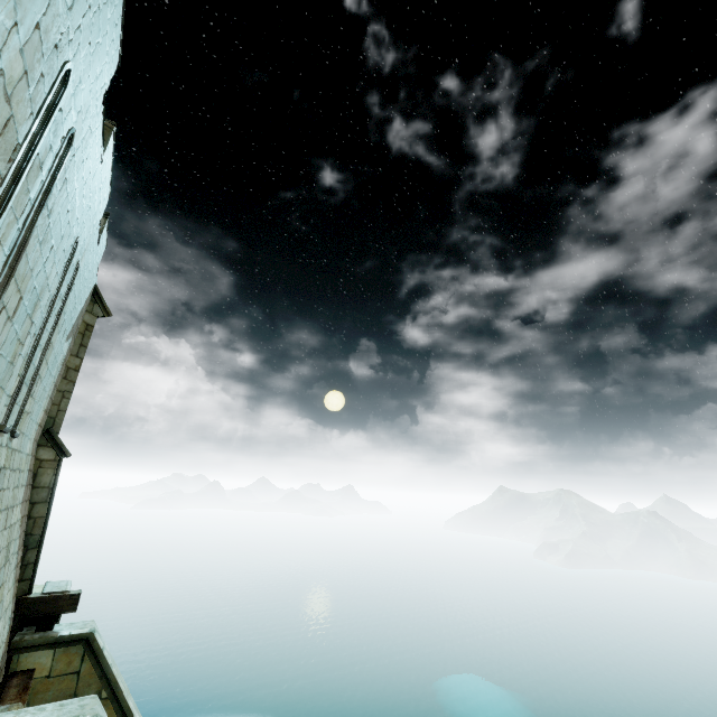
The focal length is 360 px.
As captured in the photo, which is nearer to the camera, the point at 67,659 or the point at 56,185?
the point at 56,185

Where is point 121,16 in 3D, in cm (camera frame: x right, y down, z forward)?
(-354, -511, 536)

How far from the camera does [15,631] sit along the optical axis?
8.75 m

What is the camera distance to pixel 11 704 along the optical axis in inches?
284

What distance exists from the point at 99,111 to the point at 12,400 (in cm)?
480

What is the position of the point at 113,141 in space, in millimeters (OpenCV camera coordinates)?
(-5081, -4500, 7441)

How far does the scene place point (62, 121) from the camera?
425 centimetres

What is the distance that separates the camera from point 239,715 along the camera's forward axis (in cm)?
7444

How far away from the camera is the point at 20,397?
245 inches

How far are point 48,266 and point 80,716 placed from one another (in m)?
7.33

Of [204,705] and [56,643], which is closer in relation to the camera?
[56,643]

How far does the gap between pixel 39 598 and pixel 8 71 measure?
38.0ft

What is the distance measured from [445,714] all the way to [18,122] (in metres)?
108

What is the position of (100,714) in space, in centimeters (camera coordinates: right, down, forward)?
(-443, 610, 615)

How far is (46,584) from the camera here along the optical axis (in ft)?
32.3

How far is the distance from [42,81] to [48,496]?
10233mm

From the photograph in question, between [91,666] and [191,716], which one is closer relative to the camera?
[91,666]

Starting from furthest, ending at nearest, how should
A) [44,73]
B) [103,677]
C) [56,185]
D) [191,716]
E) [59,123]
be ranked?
[191,716]
[103,677]
[56,185]
[59,123]
[44,73]

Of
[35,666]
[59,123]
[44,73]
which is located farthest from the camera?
[35,666]

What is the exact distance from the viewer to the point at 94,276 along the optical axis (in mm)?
10328

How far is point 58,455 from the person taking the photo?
9.78m

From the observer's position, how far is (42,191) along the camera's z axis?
423 cm

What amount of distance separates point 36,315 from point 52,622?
8.53 meters
